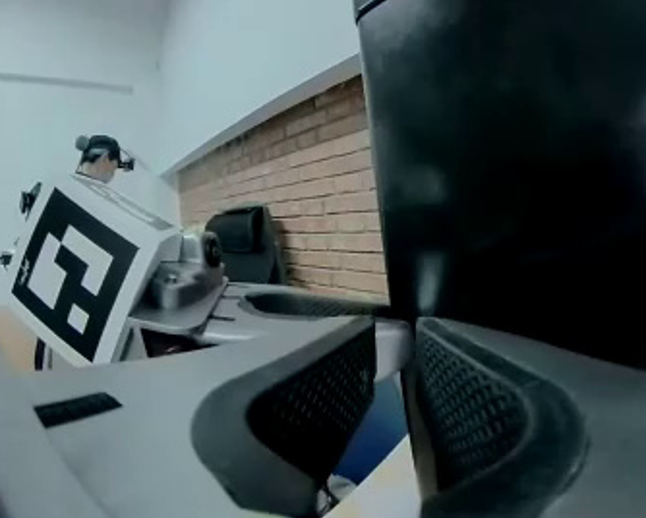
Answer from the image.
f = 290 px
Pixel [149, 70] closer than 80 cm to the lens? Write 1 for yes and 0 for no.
0

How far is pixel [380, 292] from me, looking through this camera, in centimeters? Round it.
85 cm

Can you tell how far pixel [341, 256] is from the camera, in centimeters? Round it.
94 cm

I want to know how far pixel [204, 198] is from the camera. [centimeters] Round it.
183 cm

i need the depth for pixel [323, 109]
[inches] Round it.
34 in

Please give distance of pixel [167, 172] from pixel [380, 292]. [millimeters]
1960 mm

